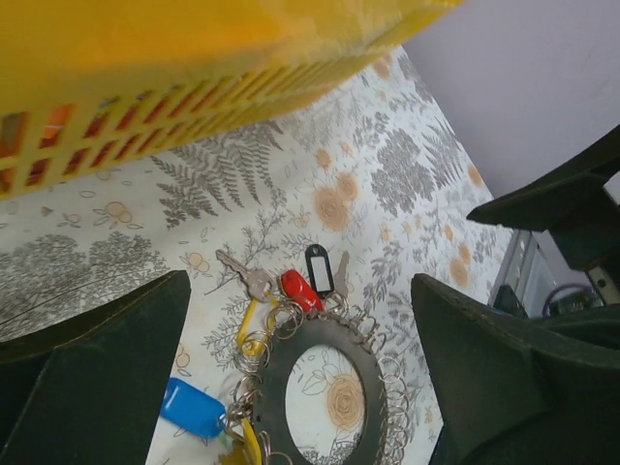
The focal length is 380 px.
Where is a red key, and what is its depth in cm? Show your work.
Position in the image: (295, 288)
Edge pixels: (283, 273), (313, 307)
Size in the image = √((313 - 283)² + (307 - 273)²) = 45 px
Actual size ≈ 3.8 cm
Distance from the camera = focal length · actual size / size in the image = 380 · 3.8 / 45 = 32.1 cm
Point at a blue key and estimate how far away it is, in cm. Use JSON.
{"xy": [188, 407], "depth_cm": 22.2}
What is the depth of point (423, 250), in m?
0.448
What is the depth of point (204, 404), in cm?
22.8
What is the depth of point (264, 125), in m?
0.349
